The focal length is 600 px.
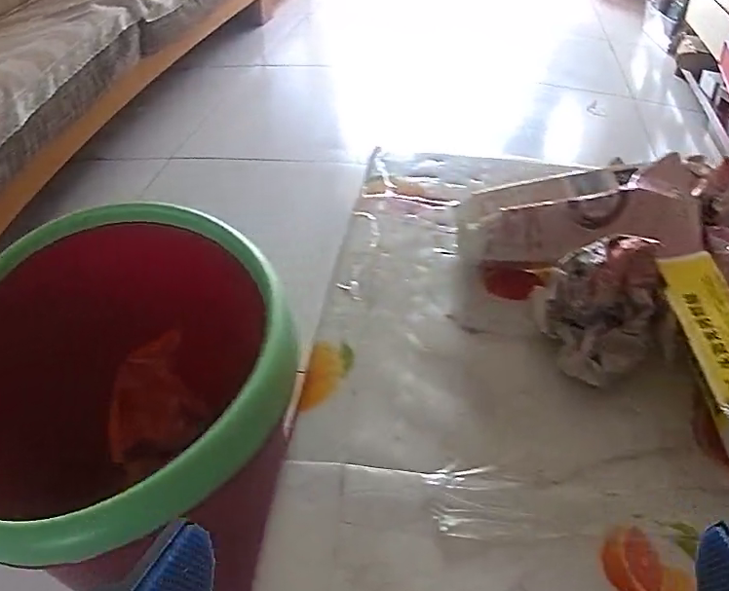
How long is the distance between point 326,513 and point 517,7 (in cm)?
252.1

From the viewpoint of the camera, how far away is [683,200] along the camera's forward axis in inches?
13.67

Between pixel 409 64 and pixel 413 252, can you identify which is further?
pixel 409 64

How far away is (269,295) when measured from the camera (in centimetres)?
32.7

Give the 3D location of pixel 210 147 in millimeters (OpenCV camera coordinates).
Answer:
(-383, -364, 1410)

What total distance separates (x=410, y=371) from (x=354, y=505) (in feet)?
0.28

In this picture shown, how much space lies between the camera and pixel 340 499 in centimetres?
26.3

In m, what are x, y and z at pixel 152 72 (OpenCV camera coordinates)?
(-0.574, -0.594, 1.448)

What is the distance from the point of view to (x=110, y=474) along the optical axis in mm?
412

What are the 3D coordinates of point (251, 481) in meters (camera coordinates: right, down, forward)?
(-0.055, 0.086, 0.269)

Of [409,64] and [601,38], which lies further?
[601,38]

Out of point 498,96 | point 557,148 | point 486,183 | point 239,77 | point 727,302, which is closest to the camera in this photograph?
point 727,302

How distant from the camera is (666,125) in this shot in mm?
1503

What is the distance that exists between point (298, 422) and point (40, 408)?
0.23 meters

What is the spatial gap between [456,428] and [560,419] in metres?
0.06

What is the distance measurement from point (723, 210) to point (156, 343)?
1.380ft

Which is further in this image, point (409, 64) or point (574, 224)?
point (409, 64)

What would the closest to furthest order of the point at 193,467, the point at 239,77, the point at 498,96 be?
the point at 193,467 → the point at 498,96 → the point at 239,77

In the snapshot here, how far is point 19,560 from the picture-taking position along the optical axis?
217 mm

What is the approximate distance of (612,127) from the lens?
1475 millimetres

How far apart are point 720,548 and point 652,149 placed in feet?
5.01

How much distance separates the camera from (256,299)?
0.35 meters

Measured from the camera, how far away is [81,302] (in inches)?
15.64
